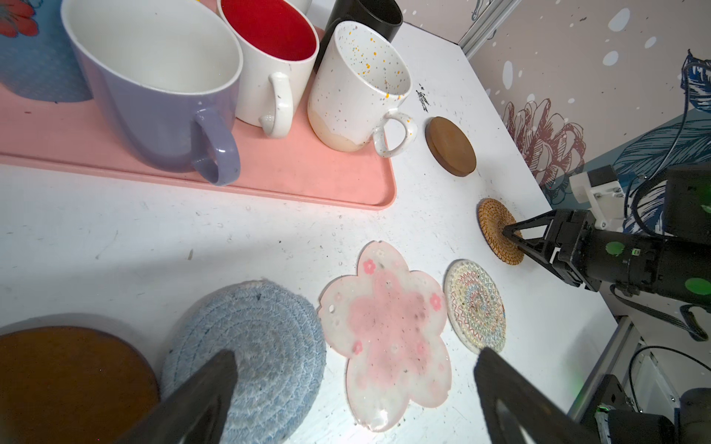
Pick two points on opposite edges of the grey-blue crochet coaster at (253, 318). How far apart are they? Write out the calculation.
True size ≈ 10.5 cm
Opposite edges: (191, 316), (310, 406)
Apparent size = √((310 − 191)² + (406 − 316)²) = 149 px
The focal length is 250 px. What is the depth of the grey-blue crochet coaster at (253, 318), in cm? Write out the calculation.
Distance = focal length × true size ÷ apparent size = 250 × 10.5 ÷ 149 = 17.6 cm
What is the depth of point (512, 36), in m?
0.633
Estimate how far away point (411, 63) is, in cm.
49.8
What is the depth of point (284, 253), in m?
0.225
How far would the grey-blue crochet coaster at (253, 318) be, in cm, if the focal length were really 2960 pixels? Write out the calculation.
Distance = focal length × true size ÷ apparent size = 2960 × 10.5 ÷ 149 = 208.6 cm
